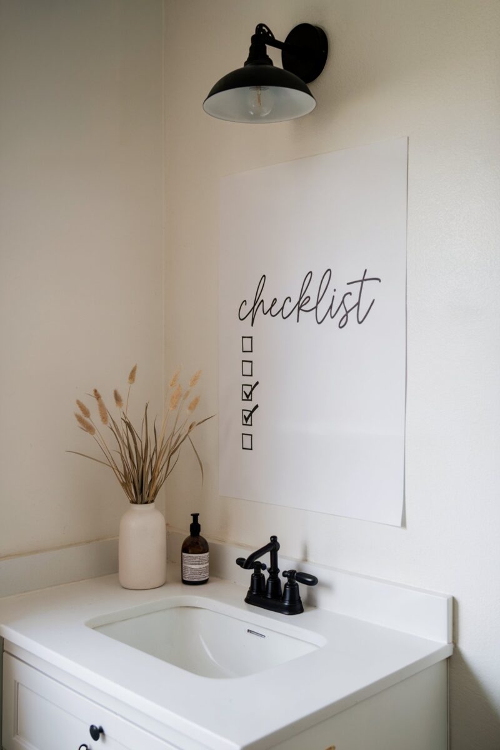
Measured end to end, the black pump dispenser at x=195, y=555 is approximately 0.17 m.
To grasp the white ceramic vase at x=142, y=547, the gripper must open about 0.11 m.
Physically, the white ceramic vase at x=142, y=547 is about 0.20 m in length.
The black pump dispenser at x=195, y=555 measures 0.06 m across.
